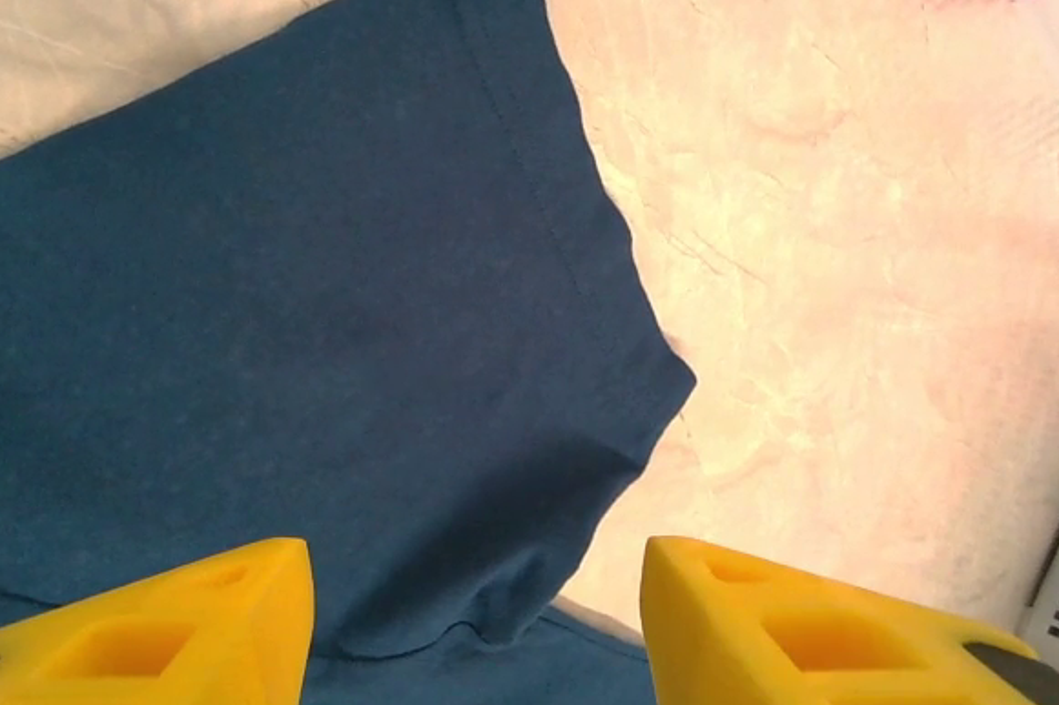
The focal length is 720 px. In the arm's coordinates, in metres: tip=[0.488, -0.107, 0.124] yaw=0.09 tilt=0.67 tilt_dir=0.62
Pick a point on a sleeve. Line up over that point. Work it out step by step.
Sleeve: pixel (316, 323)
Where the gripper would land: (246, 407)
Offset right in the image ≈ 0.018 m
Offset up in the image ≈ 0.018 m
Image right, in the arm's axes = (cos(yaw), sin(yaw)) = (cos(0.09), sin(0.09)) = (0.996, 0.090)
Image up, in the arm's axes = (-sin(yaw), cos(yaw)) = (-0.090, 0.996)
Move = offset right * image right + offset up * image up = 0.018 * (0.996, 0.090) + 0.018 * (-0.090, 0.996) = (0.016, 0.020) m
Goal = tip + move = (0.488, -0.107) + (0.016, 0.020) = (0.504, -0.087) m
Length of the move = sqrt(0.016^2 + 0.020^2) = 0.026 m
Already lined up (within 0.02 m)? 0.026 >= 0.02, so no
